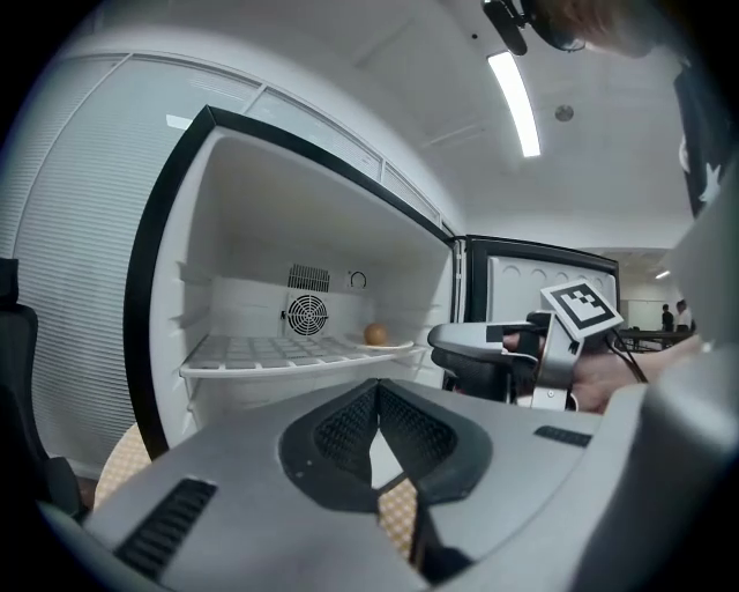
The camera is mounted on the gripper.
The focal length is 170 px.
camera to the spot at pixel column 476, row 204 distance pls
95.0 inches
Depth to the spot at pixel column 502, row 201, please.
83.6 inches
The egg located at column 375, row 334 and the spot at pixel column 420, row 260: which one is nearer to the camera?
the egg located at column 375, row 334
